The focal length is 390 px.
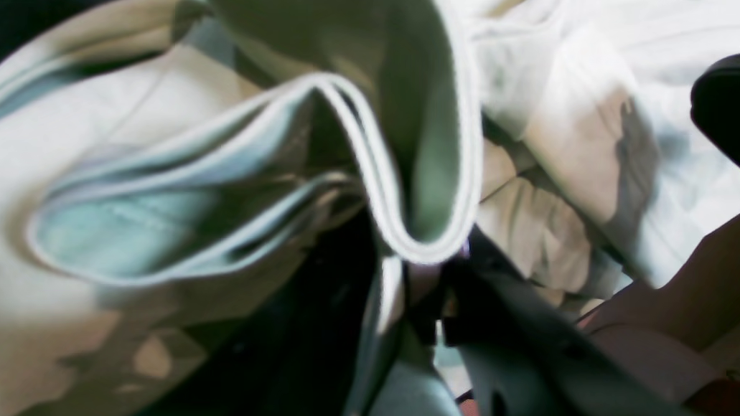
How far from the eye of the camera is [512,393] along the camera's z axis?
66 mm

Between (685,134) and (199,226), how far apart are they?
0.22 m

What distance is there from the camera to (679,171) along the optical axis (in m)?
0.19

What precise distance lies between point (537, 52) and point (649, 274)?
0.14 m

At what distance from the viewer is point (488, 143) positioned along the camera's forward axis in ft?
0.52

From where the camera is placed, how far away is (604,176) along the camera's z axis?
0.544 ft

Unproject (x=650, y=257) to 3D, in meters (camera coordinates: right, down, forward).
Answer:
(0.151, 0.027, 0.193)

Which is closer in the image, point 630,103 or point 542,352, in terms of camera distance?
point 542,352

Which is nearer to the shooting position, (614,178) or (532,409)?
(532,409)

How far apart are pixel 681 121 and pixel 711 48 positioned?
3.9 centimetres

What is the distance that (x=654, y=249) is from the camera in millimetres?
193

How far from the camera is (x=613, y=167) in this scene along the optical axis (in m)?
0.17

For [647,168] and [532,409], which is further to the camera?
[647,168]

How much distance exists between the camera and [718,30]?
178 millimetres

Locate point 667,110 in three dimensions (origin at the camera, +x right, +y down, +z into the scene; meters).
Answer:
(0.143, -0.047, 0.173)

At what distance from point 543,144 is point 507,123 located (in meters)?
0.02

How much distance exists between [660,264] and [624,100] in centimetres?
10.0

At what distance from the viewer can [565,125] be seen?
0.509ft

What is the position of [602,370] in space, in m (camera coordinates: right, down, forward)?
(0.036, 0.025, 0.055)

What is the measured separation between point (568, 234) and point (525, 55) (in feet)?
0.28

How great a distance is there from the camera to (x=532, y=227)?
6.79 inches
